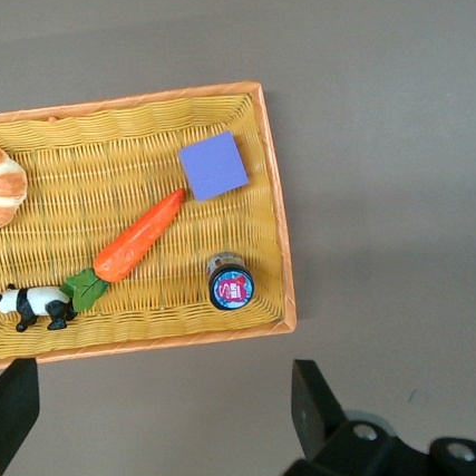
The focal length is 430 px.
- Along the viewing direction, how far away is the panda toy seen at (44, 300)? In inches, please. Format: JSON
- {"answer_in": 20.1}
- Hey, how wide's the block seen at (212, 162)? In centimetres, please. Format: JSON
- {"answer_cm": 6.0}
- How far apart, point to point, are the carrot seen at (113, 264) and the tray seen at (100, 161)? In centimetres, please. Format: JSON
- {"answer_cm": 12.9}
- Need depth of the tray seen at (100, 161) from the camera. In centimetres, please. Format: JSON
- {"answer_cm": 52.6}
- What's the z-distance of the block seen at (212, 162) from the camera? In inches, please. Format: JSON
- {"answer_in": 18.4}
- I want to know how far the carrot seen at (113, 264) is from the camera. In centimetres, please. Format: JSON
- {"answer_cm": 49.5}
